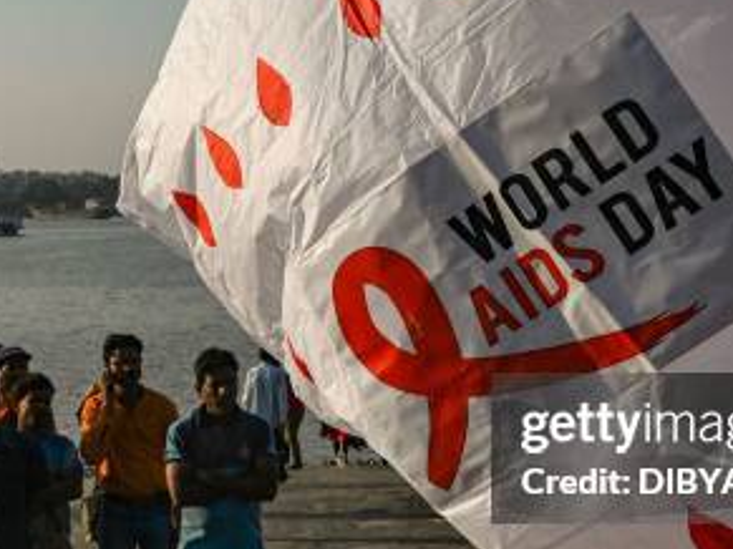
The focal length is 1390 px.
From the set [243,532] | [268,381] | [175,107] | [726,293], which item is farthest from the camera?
[268,381]

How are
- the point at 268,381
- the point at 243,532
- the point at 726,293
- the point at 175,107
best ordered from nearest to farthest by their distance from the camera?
the point at 726,293 → the point at 175,107 → the point at 243,532 → the point at 268,381

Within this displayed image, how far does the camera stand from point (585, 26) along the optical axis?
2644 mm

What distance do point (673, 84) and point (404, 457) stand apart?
3.00 feet

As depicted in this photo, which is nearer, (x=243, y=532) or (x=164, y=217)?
(x=164, y=217)

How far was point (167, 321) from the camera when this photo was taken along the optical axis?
58.9 metres

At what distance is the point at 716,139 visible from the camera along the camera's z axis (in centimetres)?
260

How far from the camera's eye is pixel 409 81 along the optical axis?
2.76 meters

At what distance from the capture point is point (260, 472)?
639 centimetres

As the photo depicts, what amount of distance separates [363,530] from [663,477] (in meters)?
8.01

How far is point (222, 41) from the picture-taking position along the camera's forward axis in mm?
3078

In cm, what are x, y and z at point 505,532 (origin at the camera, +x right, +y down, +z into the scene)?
(28, 51, 278)

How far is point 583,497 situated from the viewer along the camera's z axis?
2.70 meters

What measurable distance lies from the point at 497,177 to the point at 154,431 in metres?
4.66

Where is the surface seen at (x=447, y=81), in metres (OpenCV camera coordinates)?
(0.16, -0.38, 2.72)

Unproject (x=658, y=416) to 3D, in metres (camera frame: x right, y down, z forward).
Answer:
(0.55, 0.27, 2.63)

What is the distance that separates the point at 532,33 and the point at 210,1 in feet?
2.79

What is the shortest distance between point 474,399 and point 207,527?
3.80 m

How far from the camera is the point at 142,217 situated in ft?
11.3

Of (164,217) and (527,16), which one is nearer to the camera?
(527,16)

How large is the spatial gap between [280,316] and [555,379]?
28.6 inches

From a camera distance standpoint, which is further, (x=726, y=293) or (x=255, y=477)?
(x=255, y=477)

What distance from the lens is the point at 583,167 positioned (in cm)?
266
